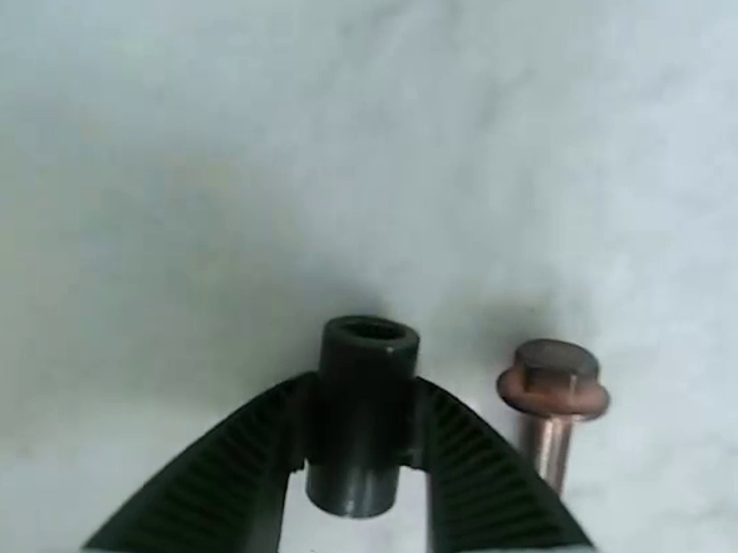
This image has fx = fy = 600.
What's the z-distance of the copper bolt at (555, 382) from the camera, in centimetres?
Around 12.1 cm.
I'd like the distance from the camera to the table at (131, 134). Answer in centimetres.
Around 12.8 cm.
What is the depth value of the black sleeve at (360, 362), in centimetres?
Around 11.7 cm.
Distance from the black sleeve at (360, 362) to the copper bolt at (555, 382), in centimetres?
Around 4.0 cm.
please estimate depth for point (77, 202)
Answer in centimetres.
Around 13.2 cm.
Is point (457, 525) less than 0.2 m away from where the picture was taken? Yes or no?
Yes.
